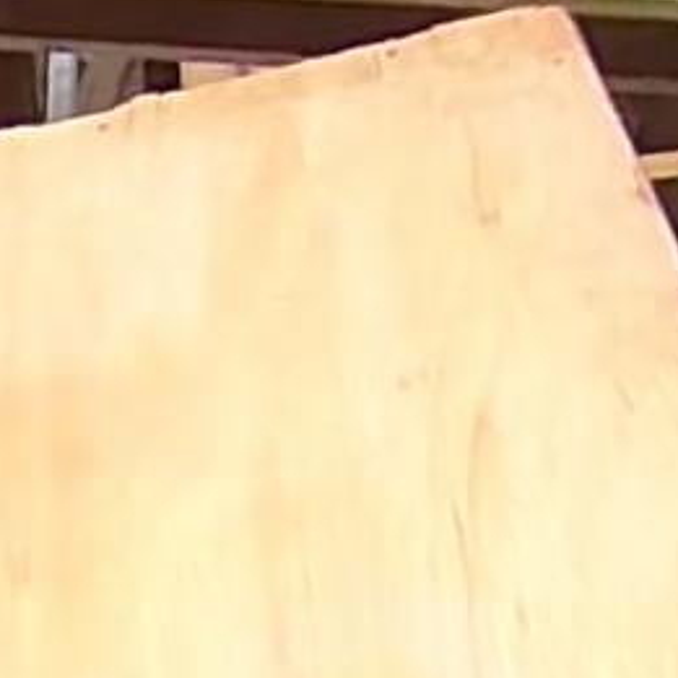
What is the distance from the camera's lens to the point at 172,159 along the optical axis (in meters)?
0.699

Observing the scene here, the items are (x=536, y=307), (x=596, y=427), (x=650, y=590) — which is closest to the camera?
(x=650, y=590)

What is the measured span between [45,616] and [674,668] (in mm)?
199

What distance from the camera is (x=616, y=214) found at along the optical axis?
0.592m

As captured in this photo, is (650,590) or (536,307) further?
(536,307)

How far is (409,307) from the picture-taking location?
579 mm

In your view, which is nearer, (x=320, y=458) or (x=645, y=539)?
(x=645, y=539)

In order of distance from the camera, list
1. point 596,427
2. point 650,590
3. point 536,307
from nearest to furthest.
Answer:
point 650,590 → point 596,427 → point 536,307

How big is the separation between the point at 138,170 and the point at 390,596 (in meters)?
0.292

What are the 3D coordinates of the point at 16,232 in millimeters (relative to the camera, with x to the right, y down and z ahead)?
(-140, -46, 677)

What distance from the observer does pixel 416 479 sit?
512 mm

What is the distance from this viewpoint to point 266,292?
604 millimetres

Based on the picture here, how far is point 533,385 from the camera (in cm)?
53.5

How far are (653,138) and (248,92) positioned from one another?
0.995 meters

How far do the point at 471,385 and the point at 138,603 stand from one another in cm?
13.7

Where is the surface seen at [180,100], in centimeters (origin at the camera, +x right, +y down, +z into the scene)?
(-7.4, -11.2, 74.0)

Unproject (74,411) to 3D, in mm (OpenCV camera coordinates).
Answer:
(-97, 26, 567)

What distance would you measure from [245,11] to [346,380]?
570 millimetres

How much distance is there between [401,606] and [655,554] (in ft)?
0.249

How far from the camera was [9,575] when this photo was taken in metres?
0.514

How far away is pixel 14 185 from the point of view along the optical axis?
70.6cm

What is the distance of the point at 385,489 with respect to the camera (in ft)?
1.681

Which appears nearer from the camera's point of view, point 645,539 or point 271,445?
point 645,539
